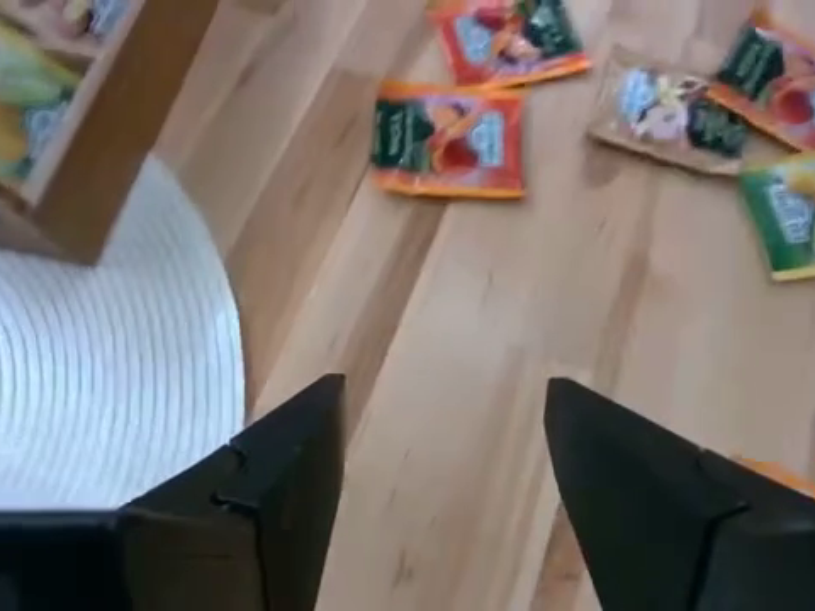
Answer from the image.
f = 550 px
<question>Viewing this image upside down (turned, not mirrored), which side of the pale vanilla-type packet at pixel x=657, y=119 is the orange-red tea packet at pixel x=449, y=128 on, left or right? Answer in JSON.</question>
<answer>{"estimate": "right"}</answer>
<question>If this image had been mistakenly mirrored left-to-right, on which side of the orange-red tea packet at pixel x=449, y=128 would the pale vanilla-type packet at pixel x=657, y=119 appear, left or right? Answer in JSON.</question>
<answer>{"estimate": "left"}</answer>
